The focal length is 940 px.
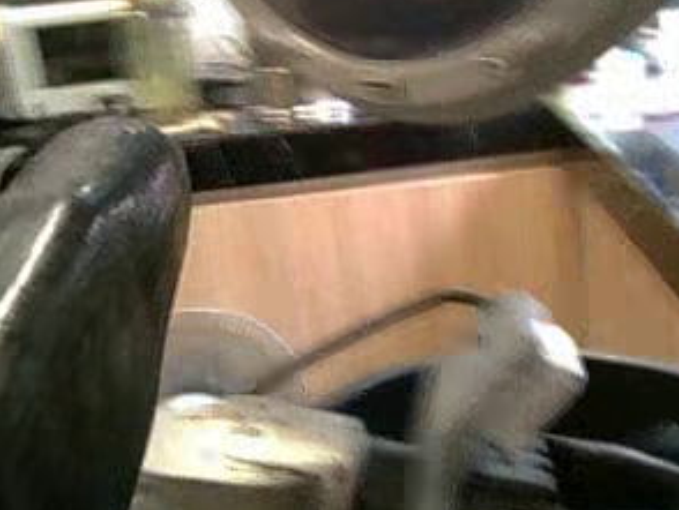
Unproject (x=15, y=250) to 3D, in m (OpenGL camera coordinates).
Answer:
(-0.023, 0.001, -0.070)

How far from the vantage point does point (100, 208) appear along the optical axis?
0.08 meters

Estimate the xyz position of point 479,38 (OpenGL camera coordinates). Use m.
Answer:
(0.062, 0.095, -0.392)

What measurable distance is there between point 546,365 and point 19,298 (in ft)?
0.80

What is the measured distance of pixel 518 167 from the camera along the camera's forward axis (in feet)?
3.17

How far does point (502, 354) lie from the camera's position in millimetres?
299

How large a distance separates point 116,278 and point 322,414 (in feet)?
0.87

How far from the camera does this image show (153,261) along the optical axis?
85mm

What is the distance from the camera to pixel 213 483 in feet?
0.98

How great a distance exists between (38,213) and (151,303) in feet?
0.05

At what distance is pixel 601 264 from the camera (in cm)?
96.0

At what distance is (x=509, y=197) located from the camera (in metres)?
0.98

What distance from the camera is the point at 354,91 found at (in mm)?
433

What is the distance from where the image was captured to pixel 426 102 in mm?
420

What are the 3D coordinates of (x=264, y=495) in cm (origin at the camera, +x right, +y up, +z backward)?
(-2.2, -7.6, -30.5)
